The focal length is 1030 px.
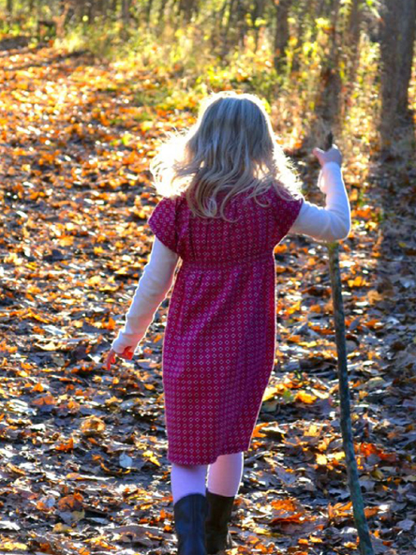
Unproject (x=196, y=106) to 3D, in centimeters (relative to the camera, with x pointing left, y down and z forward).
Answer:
(15, -225, 1352)

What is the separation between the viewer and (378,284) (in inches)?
285

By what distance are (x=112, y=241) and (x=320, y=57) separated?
5408 mm

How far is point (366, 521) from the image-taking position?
4.12m

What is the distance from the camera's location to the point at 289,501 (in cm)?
448

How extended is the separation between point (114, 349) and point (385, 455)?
66.3 inches

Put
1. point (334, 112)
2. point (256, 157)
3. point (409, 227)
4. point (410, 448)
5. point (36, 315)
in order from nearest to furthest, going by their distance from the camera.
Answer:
point (256, 157)
point (410, 448)
point (36, 315)
point (409, 227)
point (334, 112)

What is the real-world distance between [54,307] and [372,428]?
2556mm

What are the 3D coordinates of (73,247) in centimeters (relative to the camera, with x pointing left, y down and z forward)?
(107, -23, 816)

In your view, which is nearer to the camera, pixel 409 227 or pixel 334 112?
pixel 409 227

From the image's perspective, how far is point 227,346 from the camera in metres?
3.58

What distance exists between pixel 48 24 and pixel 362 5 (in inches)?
375

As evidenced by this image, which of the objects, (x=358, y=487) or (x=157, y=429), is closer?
(x=358, y=487)

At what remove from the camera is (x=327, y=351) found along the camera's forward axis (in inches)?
247

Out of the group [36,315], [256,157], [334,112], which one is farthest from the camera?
[334,112]

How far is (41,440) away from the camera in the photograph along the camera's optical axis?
4.92 m

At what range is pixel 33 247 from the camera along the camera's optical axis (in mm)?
8021

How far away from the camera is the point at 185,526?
356 centimetres

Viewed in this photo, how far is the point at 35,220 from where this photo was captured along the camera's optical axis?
8.70m

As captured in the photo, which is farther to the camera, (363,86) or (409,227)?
(363,86)

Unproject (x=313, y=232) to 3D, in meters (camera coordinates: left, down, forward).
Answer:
(-0.37, -0.16, 3.64)

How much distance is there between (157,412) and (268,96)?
8.83 metres

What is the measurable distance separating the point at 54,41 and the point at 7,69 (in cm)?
351
